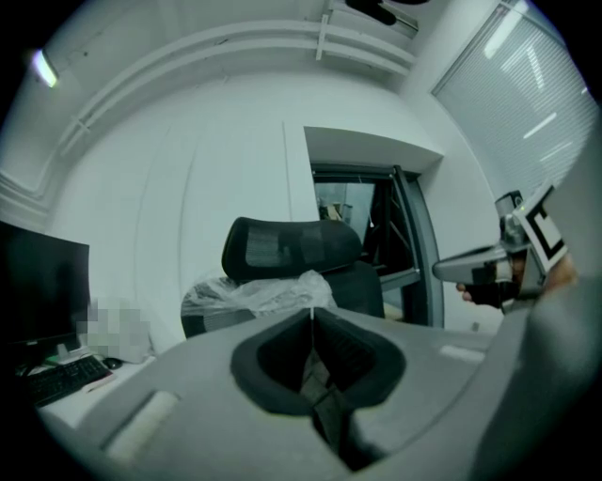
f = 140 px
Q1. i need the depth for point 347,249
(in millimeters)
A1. roughly 405 mm

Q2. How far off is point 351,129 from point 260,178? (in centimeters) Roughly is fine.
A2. roughly 64 cm

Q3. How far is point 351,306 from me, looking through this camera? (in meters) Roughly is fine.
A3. roughly 0.36 m

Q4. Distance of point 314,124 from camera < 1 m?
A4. yes

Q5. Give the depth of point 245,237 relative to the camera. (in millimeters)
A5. roughly 303 mm

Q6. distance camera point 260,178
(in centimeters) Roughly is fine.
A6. roughly 58 cm

